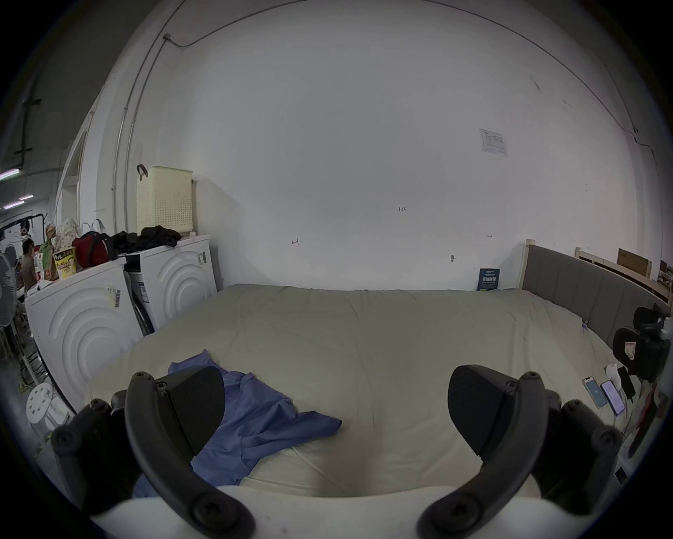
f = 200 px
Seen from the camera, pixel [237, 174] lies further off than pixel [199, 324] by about 43.6cm.
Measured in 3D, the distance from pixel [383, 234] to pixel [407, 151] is 53.0cm.
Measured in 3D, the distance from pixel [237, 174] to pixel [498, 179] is 174.6cm.
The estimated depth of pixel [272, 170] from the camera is 112.4cm.
